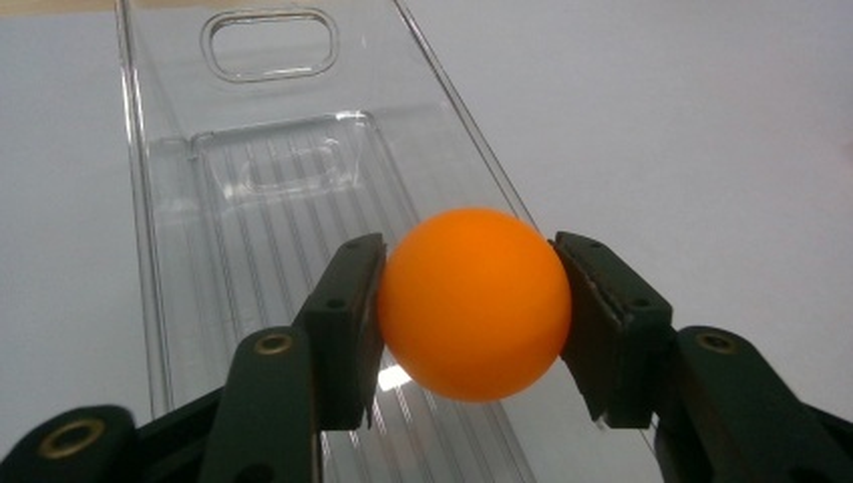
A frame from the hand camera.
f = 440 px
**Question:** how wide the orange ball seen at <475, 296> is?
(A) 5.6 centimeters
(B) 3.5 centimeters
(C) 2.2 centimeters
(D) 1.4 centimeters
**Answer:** B

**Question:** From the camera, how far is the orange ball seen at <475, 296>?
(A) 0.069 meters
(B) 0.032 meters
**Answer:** A

